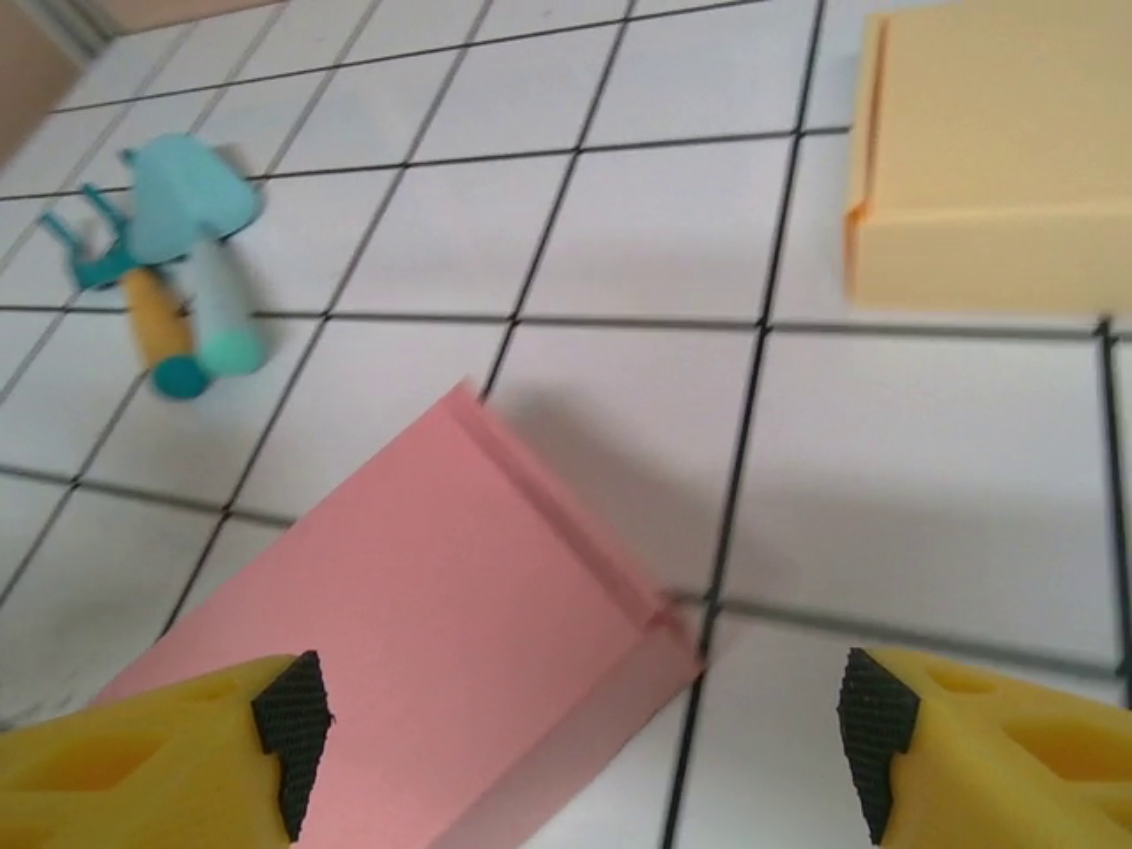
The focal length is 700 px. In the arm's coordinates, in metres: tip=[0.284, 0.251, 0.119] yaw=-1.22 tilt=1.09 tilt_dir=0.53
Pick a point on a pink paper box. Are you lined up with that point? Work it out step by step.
Pink paper box: at (497, 644)
Where the gripper would land if lowered vertically: (720, 790)
Gap right in the image ≈ -0.044 m
Gap up in the image ≈ 0.030 m
Image right, in the arm's axes = (cos(yaw), sin(yaw)) = (cos(-1.22), sin(-1.22)) = (0.344, -0.939)
Image up, in the arm's axes = (-sin(yaw), cos(yaw)) = (0.939, 0.344)
Move = gap right * image right + gap up * image up = -0.044 * (0.344, -0.939) + 0.030 * (0.939, 0.344) = (0.013, 0.052) m
Goal = tip + move = (0.284, 0.251) + (0.013, 0.052) = (0.297, 0.303) m
Distance to move = sqrt(0.013^2 + 0.052^2) = 0.054 m
Lined up (within 0.02 m)? 0.054 >= 0.02, so no
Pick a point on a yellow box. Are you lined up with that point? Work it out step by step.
Yellow box: at (993, 163)
Where the gripper would land if lowered vertically: (720, 790)
Gap right in the image ≈ 0.105 m
Gap up in the image ≈ 0.151 m
Image right, in the arm's axes = (cos(yaw), sin(yaw)) = (cos(-1.22), sin(-1.22)) = (0.344, -0.939)
Image up, in the arm's axes = (-sin(yaw), cos(yaw)) = (0.939, 0.344)
Move = gap right * image right + gap up * image up = 0.105 * (0.344, -0.939) + 0.151 * (0.939, 0.344) = (0.178, -0.047) m
Goal = tip + move = (0.284, 0.251) + (0.178, -0.047) = (0.462, 0.204) m
Distance to move = sqrt(0.178^2 + (-0.047)^2) = 0.184 m
Lined up (within 0.02 m)? 0.184 >= 0.02, so no
